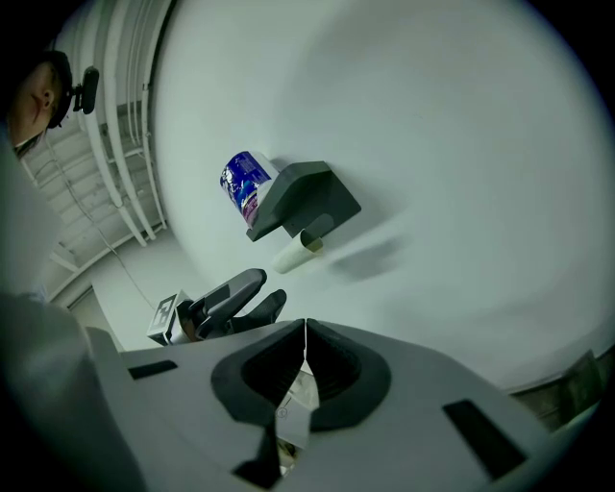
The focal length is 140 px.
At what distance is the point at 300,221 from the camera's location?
0.29 metres

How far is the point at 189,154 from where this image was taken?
43.1cm

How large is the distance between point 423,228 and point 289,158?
0.798ft

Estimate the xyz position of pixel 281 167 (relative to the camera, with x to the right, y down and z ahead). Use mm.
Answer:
(-48, -150, 254)

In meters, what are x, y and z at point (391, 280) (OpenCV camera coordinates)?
(0.155, 0.061, 0.240)

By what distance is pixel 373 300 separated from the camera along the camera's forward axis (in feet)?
0.94

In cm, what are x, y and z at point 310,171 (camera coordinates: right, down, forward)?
(0.5, -9.4, 17.0)

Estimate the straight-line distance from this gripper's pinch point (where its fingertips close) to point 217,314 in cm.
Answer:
11.4

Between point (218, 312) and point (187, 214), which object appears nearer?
point (218, 312)

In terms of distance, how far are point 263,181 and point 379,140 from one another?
168mm

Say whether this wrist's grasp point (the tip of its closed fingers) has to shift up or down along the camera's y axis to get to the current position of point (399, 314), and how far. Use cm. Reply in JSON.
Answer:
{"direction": "down", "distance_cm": 9.3}

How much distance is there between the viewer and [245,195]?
20.1cm

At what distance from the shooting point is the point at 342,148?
18.2 centimetres

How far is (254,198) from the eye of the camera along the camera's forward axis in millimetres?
199

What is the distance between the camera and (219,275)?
37.95 inches

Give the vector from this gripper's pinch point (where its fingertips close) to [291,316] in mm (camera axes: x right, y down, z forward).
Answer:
(-55, 238, 460)

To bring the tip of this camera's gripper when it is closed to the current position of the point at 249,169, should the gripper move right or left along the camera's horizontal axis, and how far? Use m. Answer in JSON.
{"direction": "left", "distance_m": 0.081}

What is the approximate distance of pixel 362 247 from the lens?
9.62 inches

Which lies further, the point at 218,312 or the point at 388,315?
the point at 388,315

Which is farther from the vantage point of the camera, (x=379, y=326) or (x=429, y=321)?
(x=379, y=326)

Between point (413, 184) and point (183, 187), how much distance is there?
98.0 cm

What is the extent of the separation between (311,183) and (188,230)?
1172 mm

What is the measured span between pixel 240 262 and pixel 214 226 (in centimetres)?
20.2

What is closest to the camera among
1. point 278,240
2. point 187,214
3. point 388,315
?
point 388,315

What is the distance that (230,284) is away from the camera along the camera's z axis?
16.8cm

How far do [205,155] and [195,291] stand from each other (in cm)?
197.1

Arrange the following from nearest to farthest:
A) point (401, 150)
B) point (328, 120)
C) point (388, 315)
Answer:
point (401, 150) → point (328, 120) → point (388, 315)
